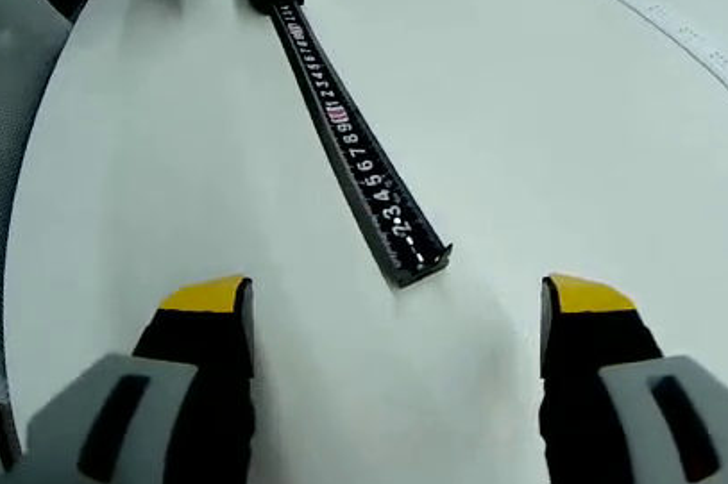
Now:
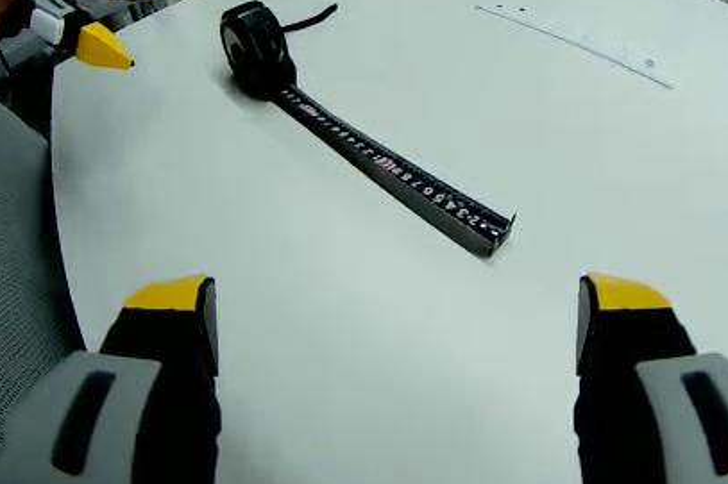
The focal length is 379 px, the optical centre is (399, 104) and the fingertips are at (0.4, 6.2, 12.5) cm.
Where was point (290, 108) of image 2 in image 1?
[280, 25]
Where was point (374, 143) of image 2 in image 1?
[340, 86]
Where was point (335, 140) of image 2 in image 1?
[302, 71]
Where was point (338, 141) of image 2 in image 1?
[304, 74]
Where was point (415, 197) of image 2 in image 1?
[346, 168]
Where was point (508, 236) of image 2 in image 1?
[436, 271]
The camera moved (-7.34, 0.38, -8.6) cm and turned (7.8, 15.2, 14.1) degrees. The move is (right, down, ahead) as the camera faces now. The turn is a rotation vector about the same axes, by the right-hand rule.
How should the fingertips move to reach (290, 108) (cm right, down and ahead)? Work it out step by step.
Match in image 1: (280, 25)
Lens distortion: small
Without the rotation = (280, 25) rotated by (-7.8, -15.2, -14.1) degrees = (148, 119)
Shift in x = 148 - 290 = -142 px
Pixels from centre = 148 - 399 = -251 px
Depth = (focal length * move right - pixels from centre * move ahead) / shift = (379 * (-7.34) - (-251) * (-8.6)) / (-142) = (-2781.86 - 2158.6) / (-142) = -4940.46 / (-142) = 34.8 cm
Right of the camera ≈ -10.3 cm
Down from the camera ≈ 0.3 cm
From the fingertips = (right, down, depth) - fingertips = (-10.3, 0.3, 34.8) - (0.4, 6.2, 12.5) = (-10.7, -5.9, 22.3) cm
Would the fingertips close on that exact spot? no
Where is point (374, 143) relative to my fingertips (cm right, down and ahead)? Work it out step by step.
Match in image 1: (340, 86)
Lens distortion: small
Without the rotation = (340, 86) rotated by (-7.8, -15.2, -14.1) degrees = (234, 168)
Shift in x = 234 - 374 = -140 px
Pixels from centre = 234 - 399 = -165 px
Depth = (focal length * move right - pixels from centre * move ahead) / shift = (379 * (-7.34) - (-165) * (-8.6)) / (-140) = (-2781.86 - 1419) / (-140) = -4200.86 / (-140) = 30.0 cm
Right of the camera = (x - centre x) * depth / focal length = (374 - 399) * 30.0 / 379 = -2.0 cm
Down from the camera = (y - centre y) * depth / focal length = (143 - 104) * 30.0 / 379 = 3.1 cm
From the fingertips = (right, down, depth) - fingertips = (-2.0, 3.1, 30.0) - (0.4, 6.2, 12.5) = (-2.4, -3.1, 17.5) cm
Would the fingertips close on that exact spot? no
